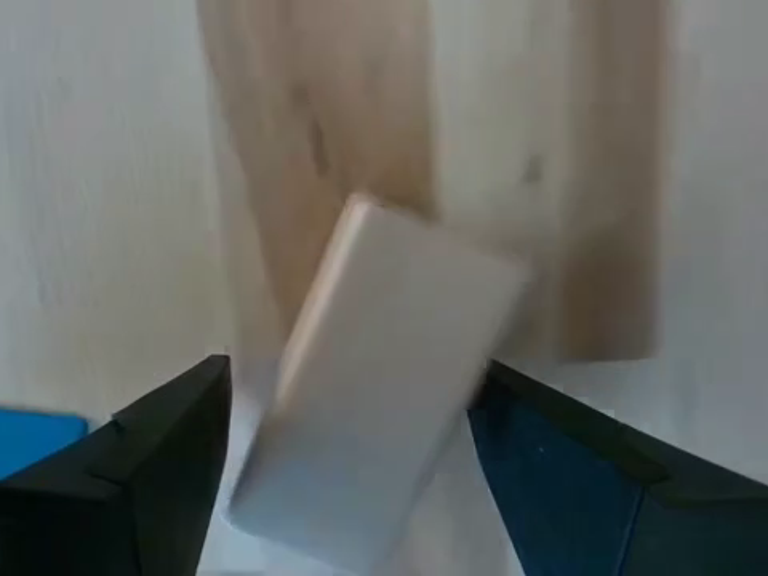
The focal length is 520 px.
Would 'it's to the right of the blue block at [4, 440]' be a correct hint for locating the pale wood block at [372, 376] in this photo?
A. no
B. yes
B. yes
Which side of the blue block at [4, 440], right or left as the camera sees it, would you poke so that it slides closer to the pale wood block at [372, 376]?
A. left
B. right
A. left
